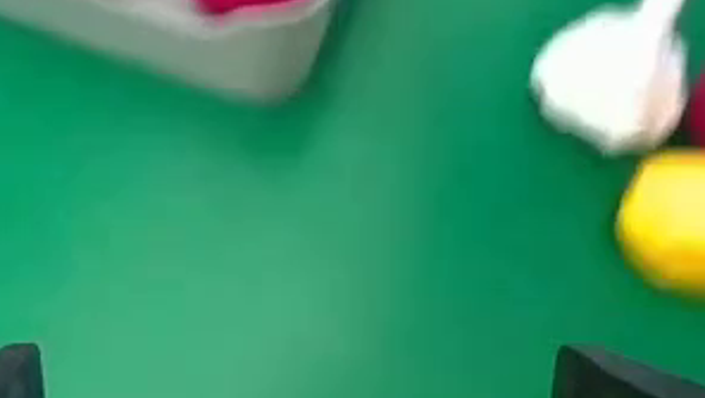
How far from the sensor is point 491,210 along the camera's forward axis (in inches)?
13.63

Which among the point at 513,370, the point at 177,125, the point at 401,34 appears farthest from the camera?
the point at 401,34

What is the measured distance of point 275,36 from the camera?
297 millimetres

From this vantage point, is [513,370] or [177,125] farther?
[177,125]

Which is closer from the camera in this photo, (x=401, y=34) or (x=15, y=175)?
(x=15, y=175)

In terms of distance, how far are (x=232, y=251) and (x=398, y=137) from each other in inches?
3.57

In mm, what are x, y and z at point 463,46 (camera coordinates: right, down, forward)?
(49, -69, 373)

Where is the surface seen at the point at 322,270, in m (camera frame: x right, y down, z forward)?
(-0.014, 0.030, 0.329)

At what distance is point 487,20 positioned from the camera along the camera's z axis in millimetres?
380

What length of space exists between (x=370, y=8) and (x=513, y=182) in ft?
0.346

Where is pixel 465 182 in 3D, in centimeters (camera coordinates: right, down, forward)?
(4.7, -0.7, 34.9)

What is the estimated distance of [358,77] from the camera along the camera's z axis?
363 mm

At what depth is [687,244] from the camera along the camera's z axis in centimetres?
31.2

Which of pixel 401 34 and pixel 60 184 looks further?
pixel 401 34

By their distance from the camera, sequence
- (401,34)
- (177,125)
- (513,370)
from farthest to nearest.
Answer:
1. (401,34)
2. (177,125)
3. (513,370)

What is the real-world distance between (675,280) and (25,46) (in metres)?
0.301

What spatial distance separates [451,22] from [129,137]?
158 mm

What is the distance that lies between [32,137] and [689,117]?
284 millimetres

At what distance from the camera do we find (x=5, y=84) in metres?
0.343

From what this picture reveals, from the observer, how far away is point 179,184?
0.335 metres

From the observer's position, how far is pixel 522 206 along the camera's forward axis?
34.8 cm

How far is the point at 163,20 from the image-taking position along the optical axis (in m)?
0.300

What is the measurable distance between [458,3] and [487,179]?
89 millimetres
